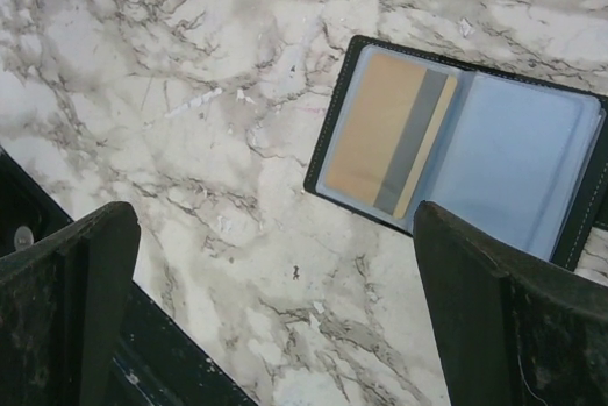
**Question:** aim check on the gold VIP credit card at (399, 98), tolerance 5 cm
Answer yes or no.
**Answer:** no

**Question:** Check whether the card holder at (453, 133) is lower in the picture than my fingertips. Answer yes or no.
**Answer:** no

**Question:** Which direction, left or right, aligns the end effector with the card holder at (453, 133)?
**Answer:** right

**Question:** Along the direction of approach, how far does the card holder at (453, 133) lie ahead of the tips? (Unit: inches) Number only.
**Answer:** 4.0

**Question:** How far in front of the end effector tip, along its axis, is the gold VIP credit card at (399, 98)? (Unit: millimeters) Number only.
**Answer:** 128

